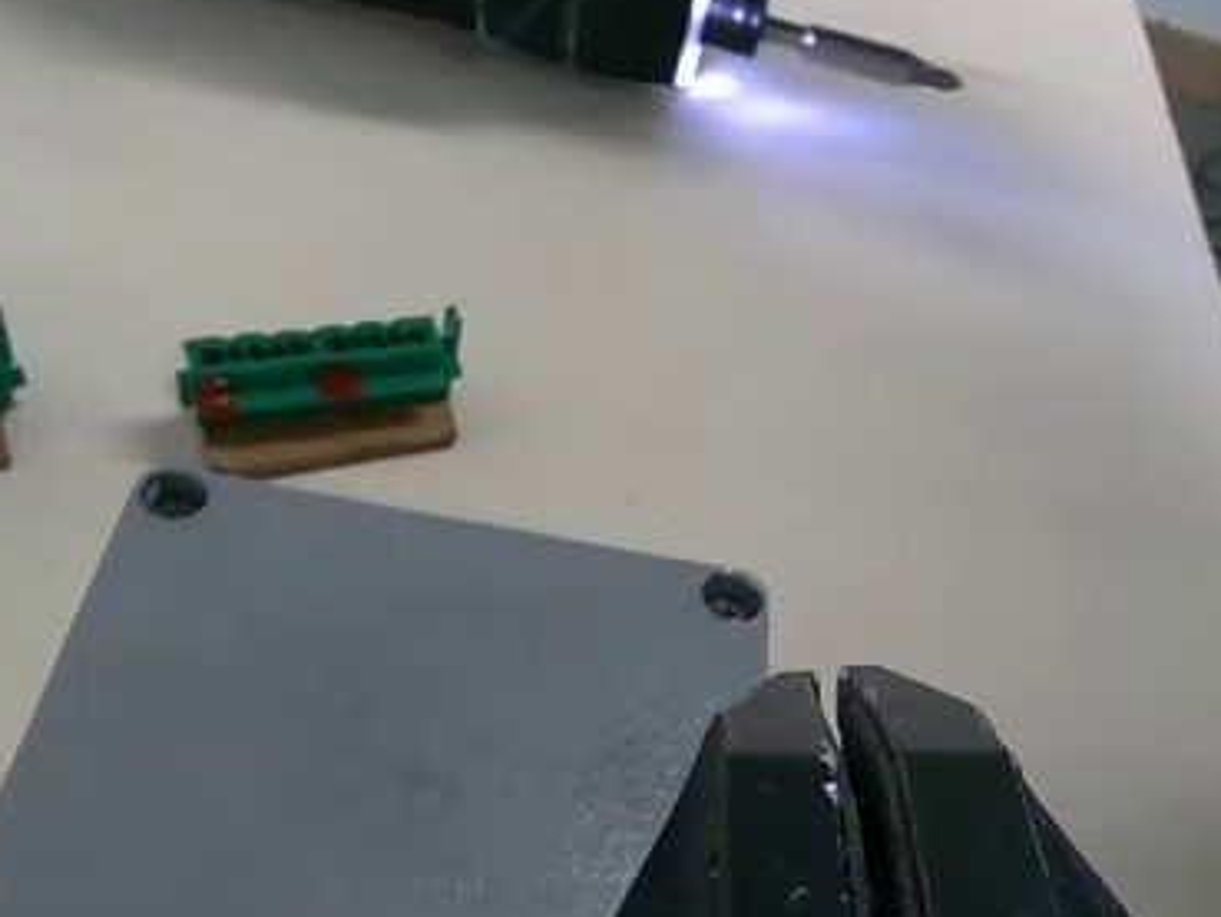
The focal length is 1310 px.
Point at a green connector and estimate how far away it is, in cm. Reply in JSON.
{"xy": [385, 362], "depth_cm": 23.2}
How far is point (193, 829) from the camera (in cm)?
12.8
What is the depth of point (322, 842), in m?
0.130
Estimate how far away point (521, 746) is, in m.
0.141
